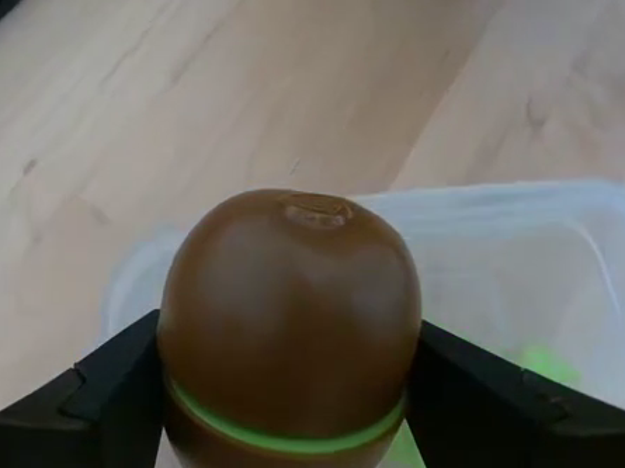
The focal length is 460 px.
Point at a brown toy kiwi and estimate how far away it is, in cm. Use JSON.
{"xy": [290, 325], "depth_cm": 7.6}
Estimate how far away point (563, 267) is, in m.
0.20
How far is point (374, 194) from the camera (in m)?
0.18
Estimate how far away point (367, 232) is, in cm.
8.5
